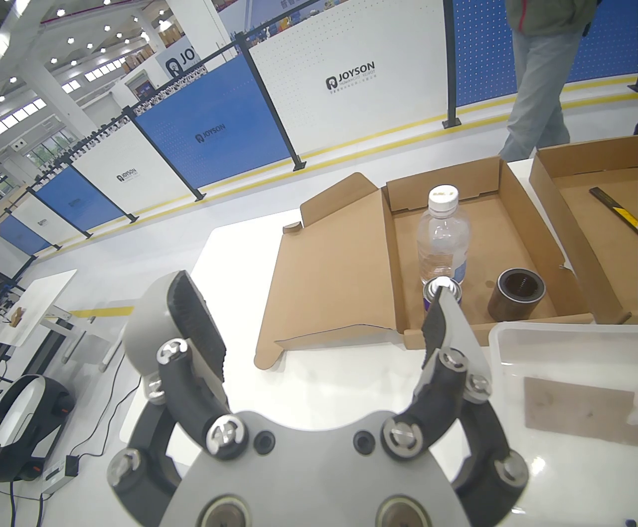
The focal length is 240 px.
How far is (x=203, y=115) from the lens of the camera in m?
2.321

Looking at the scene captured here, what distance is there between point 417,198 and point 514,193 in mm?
159

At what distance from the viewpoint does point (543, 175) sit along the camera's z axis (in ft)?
1.216

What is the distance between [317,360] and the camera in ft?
1.320

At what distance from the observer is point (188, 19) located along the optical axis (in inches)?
80.51

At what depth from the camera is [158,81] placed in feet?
8.795

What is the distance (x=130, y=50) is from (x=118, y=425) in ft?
14.857

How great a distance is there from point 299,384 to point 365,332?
154 mm

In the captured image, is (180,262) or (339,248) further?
(180,262)

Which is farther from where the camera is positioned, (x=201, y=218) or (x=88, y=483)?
(x=201, y=218)

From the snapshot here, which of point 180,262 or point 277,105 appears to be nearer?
point 277,105

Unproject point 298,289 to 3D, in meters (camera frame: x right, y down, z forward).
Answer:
(-0.031, 0.031, 0.476)

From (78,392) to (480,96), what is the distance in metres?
3.924

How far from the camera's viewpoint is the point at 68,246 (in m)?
4.331

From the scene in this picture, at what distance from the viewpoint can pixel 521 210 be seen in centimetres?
37.3

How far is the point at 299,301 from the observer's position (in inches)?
17.97

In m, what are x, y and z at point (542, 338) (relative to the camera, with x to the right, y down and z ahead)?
(0.250, 0.071, 0.247)

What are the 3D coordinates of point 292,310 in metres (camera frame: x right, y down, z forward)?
(-0.040, 0.069, 0.454)

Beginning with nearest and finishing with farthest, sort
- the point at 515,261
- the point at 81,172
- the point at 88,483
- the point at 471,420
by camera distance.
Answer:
the point at 471,420
the point at 515,261
the point at 88,483
the point at 81,172

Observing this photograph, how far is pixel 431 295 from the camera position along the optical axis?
0.282 m

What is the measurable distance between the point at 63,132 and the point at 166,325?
223.54 inches

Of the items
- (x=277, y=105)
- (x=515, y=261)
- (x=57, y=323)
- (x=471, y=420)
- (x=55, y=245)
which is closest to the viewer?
(x=471, y=420)

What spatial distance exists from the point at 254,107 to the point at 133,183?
7.303 feet
